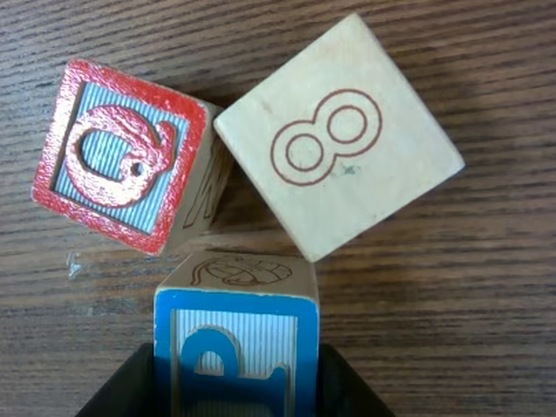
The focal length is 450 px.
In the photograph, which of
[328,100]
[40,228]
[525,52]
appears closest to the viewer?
[328,100]

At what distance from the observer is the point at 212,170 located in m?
0.089

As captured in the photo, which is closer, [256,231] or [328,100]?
[328,100]

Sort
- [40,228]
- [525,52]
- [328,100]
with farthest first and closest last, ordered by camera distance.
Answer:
[40,228] > [525,52] > [328,100]

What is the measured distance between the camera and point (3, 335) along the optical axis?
0.122 metres

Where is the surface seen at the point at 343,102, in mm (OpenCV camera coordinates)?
(10, -17, 72)

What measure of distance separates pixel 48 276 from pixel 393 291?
90mm

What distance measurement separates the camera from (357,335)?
10.7cm

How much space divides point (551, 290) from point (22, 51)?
0.139m

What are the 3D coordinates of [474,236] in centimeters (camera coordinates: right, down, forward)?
(4.2, 0.6, 10.1)

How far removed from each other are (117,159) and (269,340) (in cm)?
4.2

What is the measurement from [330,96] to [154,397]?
63 mm

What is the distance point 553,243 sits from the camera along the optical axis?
0.325ft

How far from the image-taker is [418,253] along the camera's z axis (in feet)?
0.338

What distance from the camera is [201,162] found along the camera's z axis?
0.080 metres

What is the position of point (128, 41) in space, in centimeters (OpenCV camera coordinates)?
(-3.7, -4.2, 10.7)

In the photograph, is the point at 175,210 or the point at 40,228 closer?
the point at 175,210

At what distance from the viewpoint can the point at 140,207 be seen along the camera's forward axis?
0.080 meters

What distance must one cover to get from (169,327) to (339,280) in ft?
0.144

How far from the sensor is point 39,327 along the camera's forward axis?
0.395 ft

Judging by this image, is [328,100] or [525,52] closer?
[328,100]

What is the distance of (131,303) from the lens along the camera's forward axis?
0.378 feet

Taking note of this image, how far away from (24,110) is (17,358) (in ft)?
0.233
